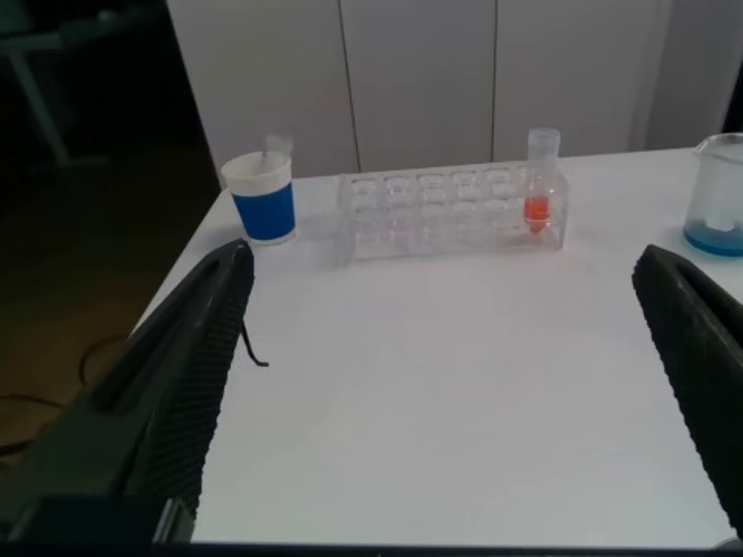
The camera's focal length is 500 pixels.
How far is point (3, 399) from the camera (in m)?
1.513
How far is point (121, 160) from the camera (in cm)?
312.3
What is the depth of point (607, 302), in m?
0.461
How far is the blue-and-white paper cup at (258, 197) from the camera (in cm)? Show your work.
Actual span ≈ 10.5 cm
Opposite edges: (255, 154), (262, 243)
Span in the image = √((262 - 255)² + (243 - 154)²) = 89 px
Depth = focal length × actual span / span in the image = 500 × 10.5 / 89 = 59.0 cm
